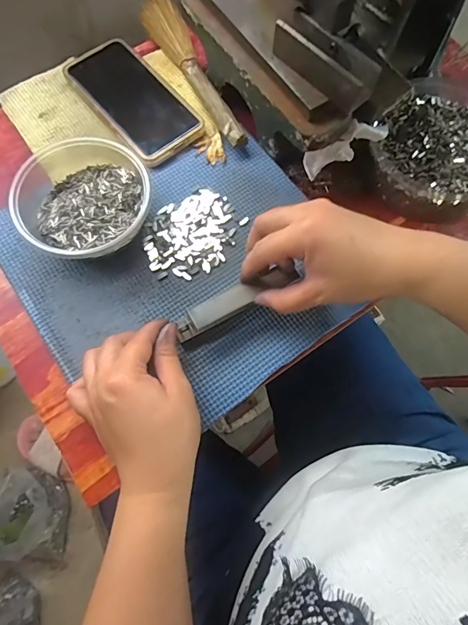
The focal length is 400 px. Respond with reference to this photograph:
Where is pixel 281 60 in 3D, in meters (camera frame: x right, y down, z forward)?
(0.041, -0.219, 0.342)

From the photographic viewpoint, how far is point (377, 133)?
1.165 feet

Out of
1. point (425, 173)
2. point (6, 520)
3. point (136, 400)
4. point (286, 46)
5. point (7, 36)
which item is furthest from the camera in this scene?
point (6, 520)

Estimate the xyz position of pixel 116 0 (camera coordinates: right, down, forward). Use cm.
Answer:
(-16.2, -43.1, 54.9)

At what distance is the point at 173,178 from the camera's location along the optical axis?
1.296 feet

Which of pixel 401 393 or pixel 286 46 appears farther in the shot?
pixel 401 393

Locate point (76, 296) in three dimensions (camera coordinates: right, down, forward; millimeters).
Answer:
(-141, -14, 357)

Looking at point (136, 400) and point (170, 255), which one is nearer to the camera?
point (136, 400)

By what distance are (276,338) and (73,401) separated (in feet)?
0.56

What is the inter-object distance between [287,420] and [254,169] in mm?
308

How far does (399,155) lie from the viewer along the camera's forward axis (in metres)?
0.38

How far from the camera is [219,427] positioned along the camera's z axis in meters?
1.04

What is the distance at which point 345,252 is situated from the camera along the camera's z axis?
0.866ft

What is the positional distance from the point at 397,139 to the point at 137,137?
256mm

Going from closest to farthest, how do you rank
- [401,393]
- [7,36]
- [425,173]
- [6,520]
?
1. [425,173]
2. [401,393]
3. [7,36]
4. [6,520]

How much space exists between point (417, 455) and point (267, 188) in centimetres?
30.6

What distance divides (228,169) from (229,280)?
12.1cm

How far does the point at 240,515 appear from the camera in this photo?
449 millimetres

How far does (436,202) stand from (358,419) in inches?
9.47

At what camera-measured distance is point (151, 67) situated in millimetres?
437

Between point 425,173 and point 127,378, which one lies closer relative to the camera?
point 127,378

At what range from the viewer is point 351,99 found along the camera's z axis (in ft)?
1.02

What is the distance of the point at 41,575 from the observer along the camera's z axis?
87.1 centimetres
